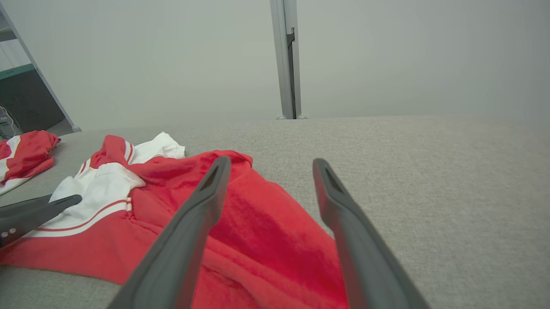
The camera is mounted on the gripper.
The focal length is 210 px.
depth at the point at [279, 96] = 26.0 inches.
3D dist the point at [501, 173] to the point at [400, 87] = 17.0 inches.
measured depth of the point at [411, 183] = 8.5 inches.
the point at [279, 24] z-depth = 21.8 inches.
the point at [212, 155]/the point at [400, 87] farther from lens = The point at [400, 87].
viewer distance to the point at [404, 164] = 9.6 inches.
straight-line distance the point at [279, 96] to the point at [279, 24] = 7.8 inches.
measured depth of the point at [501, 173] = 8.4 inches.
